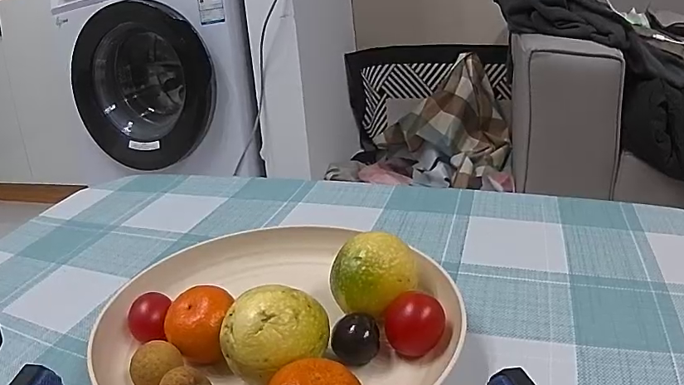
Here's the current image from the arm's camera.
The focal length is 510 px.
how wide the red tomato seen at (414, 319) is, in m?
0.031 m
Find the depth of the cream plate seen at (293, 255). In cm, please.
34.4 cm
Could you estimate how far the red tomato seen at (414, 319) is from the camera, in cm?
23.9 cm
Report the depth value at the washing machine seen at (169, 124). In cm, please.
136.1 cm
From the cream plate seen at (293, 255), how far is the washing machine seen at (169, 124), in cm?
110.7 cm
